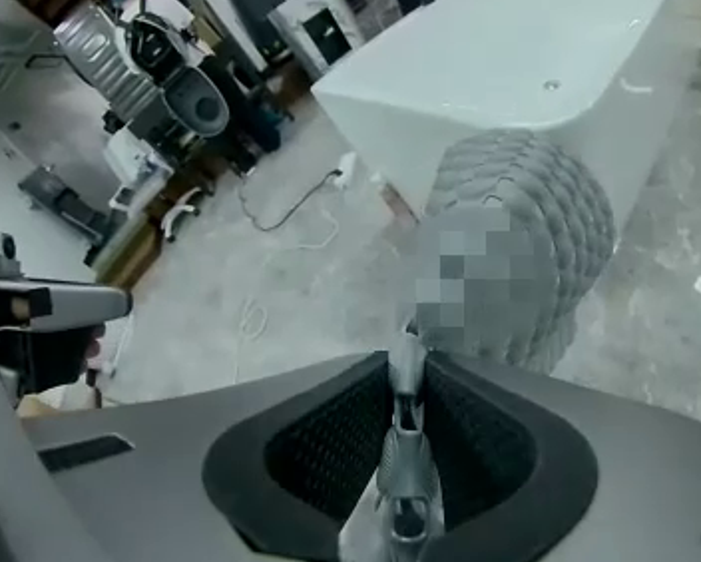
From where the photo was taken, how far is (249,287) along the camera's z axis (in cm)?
150.5

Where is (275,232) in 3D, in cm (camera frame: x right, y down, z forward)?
(-39.7, -24.6, 160.1)

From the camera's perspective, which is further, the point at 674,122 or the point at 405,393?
the point at 674,122

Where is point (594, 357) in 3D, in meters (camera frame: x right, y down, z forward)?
(0.552, 0.213, 0.580)

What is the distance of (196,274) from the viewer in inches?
76.45

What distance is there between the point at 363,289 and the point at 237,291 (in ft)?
2.52

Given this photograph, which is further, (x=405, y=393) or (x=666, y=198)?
(x=666, y=198)

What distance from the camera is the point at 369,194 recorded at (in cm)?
130.5

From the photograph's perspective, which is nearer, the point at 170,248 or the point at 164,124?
the point at 164,124

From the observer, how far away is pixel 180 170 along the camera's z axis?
2373 mm

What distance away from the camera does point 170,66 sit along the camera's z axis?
1464 millimetres

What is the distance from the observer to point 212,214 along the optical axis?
2.26 m

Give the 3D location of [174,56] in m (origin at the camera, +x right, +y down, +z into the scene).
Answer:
(-1.136, -1.241, 1.426)

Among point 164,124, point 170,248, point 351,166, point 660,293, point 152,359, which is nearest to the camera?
point 660,293

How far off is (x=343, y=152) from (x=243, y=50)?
180.5cm

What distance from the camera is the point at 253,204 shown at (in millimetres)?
1923

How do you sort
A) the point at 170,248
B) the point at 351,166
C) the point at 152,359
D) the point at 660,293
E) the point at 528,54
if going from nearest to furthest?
the point at 660,293 → the point at 528,54 → the point at 351,166 → the point at 152,359 → the point at 170,248

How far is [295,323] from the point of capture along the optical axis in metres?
1.22

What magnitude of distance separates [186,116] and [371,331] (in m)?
1.76

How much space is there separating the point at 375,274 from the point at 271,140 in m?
1.66

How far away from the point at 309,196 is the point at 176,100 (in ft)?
3.65

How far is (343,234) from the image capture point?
1286 mm

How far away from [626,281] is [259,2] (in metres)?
3.39
